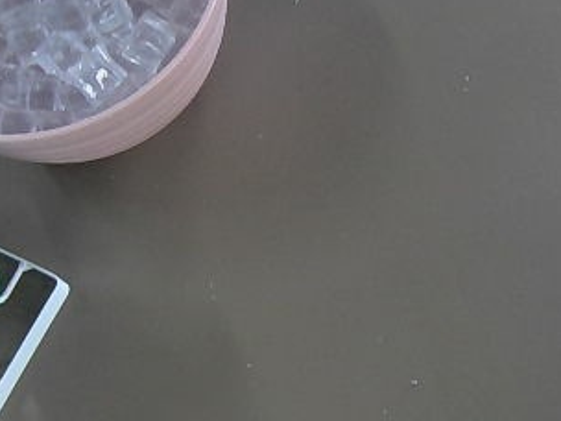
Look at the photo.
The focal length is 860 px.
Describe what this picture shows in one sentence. A round container filled with clear, ice-like cubes sits at the upper left of a plain grey-brown surface, with the corner of a dark object with a white edge showing at the left.
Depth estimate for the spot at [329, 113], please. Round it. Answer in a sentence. Measured from the camera, the spot at [329, 113] is 51 cm away.
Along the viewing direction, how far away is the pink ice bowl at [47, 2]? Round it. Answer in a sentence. The pink ice bowl at [47, 2] sits 50 cm from the camera.
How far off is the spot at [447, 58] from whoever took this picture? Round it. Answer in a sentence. From the lens, the spot at [447, 58] is about 52 cm away.
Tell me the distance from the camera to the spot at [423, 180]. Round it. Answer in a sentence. The depth at the spot at [423, 180] is 49 cm.
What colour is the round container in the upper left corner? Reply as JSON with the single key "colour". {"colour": "pink"}
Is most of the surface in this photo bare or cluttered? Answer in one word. Bare
